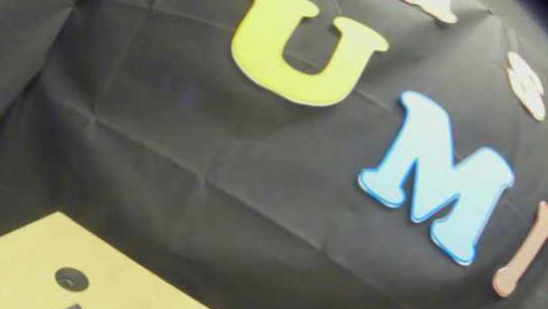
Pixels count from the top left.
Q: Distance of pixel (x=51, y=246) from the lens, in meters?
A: Approximately 0.432 metres.
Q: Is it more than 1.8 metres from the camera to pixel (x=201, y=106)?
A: Nope.
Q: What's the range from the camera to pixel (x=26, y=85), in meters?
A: Approximately 0.890 metres.
